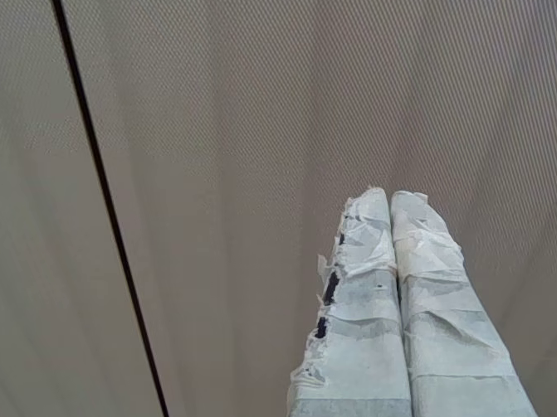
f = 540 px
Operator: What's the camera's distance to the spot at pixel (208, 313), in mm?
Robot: The spot at pixel (208, 313) sits about 363 millimetres away.
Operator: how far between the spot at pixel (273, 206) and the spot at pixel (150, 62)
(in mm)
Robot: ~94 millimetres
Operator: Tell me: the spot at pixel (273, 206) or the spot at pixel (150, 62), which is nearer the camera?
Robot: The spot at pixel (150, 62) sits closer.
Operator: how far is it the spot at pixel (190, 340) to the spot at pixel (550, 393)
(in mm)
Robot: Straight line: 276 millimetres.
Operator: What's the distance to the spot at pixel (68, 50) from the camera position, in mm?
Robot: 253 millimetres or so.
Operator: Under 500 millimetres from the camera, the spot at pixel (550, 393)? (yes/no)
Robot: Yes
